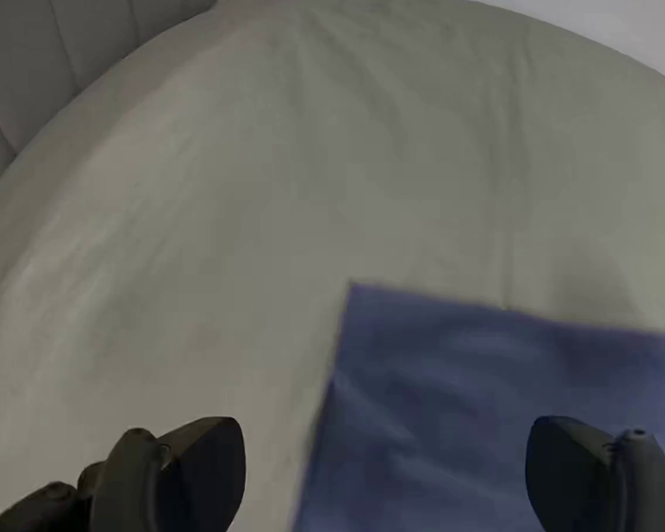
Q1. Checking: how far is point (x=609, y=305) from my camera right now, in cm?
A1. Depth: 14.5 cm.

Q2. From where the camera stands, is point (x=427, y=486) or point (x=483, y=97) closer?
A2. That would be point (x=427, y=486).

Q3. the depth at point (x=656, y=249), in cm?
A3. Maybe 16.4 cm.

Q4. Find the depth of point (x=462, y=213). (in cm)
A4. Around 18.6 cm.

